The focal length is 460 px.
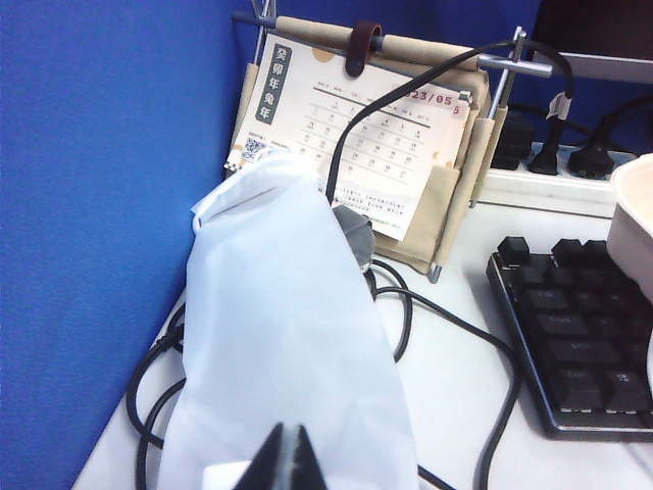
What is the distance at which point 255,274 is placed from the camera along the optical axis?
24.6 centimetres

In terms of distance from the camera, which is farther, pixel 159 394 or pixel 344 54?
pixel 344 54

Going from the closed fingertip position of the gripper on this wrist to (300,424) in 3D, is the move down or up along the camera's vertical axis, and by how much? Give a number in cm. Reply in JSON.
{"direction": "down", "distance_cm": 3.4}

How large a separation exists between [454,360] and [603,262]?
0.397 feet

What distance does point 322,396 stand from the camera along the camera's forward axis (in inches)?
7.67

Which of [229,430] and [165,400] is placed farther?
[165,400]

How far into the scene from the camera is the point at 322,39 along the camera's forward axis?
0.347m

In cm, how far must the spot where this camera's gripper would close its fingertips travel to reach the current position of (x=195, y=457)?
11.4

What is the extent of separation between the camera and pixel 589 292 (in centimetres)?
28.7

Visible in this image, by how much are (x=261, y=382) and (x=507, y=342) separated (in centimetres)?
17.4

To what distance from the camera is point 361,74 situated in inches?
13.37

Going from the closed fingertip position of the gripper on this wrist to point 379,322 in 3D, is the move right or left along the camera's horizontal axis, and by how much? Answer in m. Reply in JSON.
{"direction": "right", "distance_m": 0.029}

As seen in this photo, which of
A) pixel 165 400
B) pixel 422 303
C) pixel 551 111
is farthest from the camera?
pixel 551 111

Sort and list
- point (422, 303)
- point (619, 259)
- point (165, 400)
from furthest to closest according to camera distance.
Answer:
point (422, 303) > point (619, 259) > point (165, 400)

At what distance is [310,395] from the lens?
0.640ft

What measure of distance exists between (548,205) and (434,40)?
8.01 inches

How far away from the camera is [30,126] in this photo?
0.540ft

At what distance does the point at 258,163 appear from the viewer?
1.107 feet

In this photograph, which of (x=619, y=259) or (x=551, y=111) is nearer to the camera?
(x=619, y=259)

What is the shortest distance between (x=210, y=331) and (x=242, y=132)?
0.686 feet

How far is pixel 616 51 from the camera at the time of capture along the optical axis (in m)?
0.337

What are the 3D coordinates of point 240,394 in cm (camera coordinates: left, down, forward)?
(4.0, 6.3, 19.7)

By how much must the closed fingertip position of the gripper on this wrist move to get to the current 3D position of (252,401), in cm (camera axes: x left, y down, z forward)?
(2.6, 2.7, 10.0)

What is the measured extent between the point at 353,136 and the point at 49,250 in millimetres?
224

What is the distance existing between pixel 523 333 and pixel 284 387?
0.156 metres

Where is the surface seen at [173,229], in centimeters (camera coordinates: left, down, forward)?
(10.4, -1.1, 29.8)

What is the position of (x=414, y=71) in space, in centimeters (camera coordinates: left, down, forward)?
(-5.6, -12.3, 32.7)
